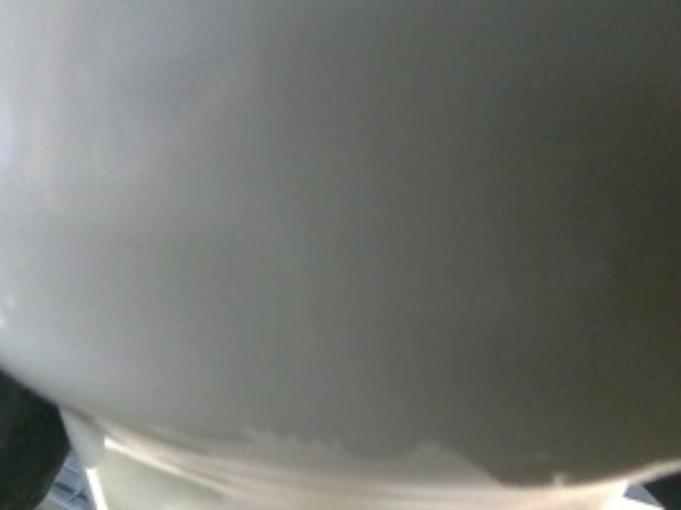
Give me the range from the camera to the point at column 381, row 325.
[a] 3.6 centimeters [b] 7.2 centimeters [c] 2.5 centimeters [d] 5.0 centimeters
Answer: d
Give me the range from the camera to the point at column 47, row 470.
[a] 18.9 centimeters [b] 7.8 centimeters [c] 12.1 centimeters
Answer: b
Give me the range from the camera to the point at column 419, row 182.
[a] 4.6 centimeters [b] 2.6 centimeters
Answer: a
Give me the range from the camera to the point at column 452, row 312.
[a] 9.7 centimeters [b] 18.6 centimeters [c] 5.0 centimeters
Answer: c
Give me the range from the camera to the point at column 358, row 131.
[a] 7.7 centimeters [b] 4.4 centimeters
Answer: b
